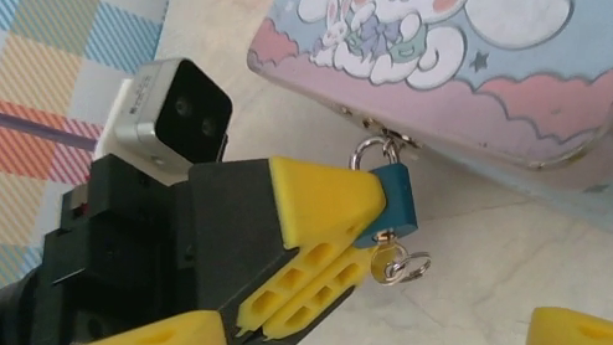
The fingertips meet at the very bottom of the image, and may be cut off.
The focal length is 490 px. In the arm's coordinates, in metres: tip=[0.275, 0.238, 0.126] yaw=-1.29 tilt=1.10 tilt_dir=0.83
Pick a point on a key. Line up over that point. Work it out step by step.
Key: at (401, 266)
Going straight down, the gripper lands at: (447, 337)
Error right in the image ≈ -0.046 m
Error up in the image ≈ 0.026 m
Image right, in the arm's axes = (cos(yaw), sin(yaw)) = (cos(-1.29), sin(-1.29)) = (0.277, -0.961)
Image up, in the arm's axes = (-sin(yaw), cos(yaw)) = (0.961, 0.277)
Move = error right * image right + error up * image up = -0.046 * (0.277, -0.961) + 0.026 * (0.961, 0.277) = (0.012, 0.051) m
New position = tip + move = (0.275, 0.238) + (0.012, 0.051) = (0.287, 0.289) m
Distance to move = sqrt(0.012^2 + 0.051^2) = 0.052 m
Lined up before moving (within 0.02 m)? 0.052 >= 0.02, so no
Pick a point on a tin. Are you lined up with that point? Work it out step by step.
Tin: at (521, 37)
Going straight down, the gripper lands at: (447, 337)
Error right in the image ≈ 0.024 m
Error up in the image ≈ 0.070 m
Image right, in the arm's axes = (cos(yaw), sin(yaw)) = (cos(-1.29), sin(-1.29)) = (0.277, -0.961)
Image up, in the arm's axes = (-sin(yaw), cos(yaw)) = (0.961, 0.277)
Move = error right * image right + error up * image up = 0.024 * (0.277, -0.961) + 0.070 * (0.961, 0.277) = (0.074, -0.004) m
New position = tip + move = (0.275, 0.238) + (0.074, -0.004) = (0.349, 0.234) m
Distance to move = sqrt(0.074^2 + (-0.004)^2) = 0.074 m
Lined up (within 0.02 m)? 0.074 >= 0.02, so no
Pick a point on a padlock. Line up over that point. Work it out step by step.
Padlock: at (397, 201)
Going straight down, the gripper lands at: (447, 337)
Error right in the image ≈ -0.038 m
Error up in the image ≈ 0.045 m
Image right, in the arm's axes = (cos(yaw), sin(yaw)) = (cos(-1.29), sin(-1.29)) = (0.277, -0.961)
Image up, in the arm's axes = (-sin(yaw), cos(yaw)) = (0.961, 0.277)
Move = error right * image right + error up * image up = -0.038 * (0.277, -0.961) + 0.045 * (0.961, 0.277) = (0.033, 0.049) m
New position = tip + move = (0.275, 0.238) + (0.033, 0.049) = (0.308, 0.287) m
Distance to move = sqrt(0.033^2 + 0.049^2) = 0.059 m
Lined up before moving (within 0.02 m)? 0.059 >= 0.02, so no
